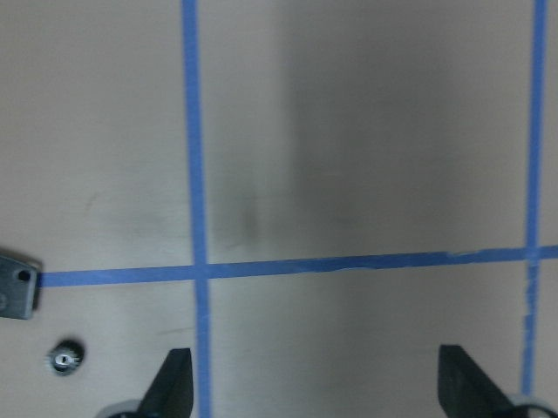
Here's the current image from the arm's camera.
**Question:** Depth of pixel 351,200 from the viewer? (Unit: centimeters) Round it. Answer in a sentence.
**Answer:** The depth at pixel 351,200 is 28 cm.

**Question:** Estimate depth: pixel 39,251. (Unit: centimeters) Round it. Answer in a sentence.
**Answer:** Pixel 39,251 sits 27 cm from the camera.

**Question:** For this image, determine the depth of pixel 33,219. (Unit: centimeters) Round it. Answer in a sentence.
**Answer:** The distance between the lens and pixel 33,219 is 27 cm.

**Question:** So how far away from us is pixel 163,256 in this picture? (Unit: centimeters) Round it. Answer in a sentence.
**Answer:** The distance from the camera to pixel 163,256 is 28 cm.

